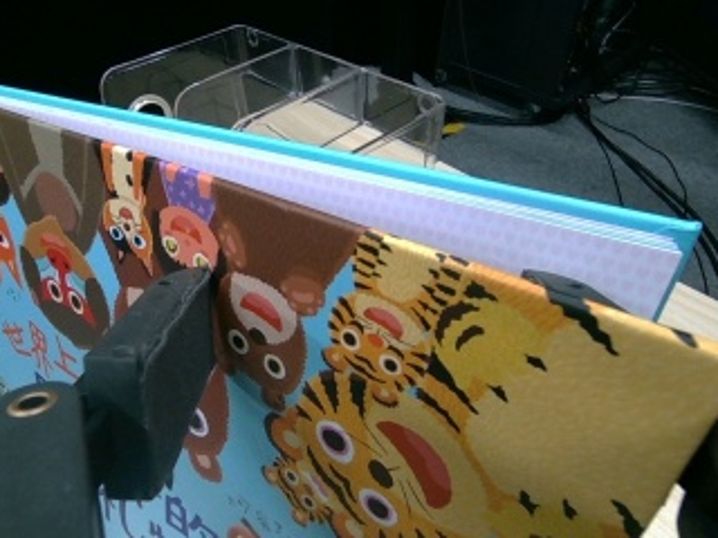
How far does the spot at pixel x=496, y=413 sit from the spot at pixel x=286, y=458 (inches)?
Around 2.2 inches
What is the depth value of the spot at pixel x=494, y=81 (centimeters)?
Around 174.6 centimeters
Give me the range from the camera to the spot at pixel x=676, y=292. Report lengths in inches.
Around 15.3 inches
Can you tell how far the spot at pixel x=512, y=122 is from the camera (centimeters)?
Around 171.1 centimeters
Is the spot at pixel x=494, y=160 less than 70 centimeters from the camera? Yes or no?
No
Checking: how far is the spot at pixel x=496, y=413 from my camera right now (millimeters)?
Around 71 millimeters
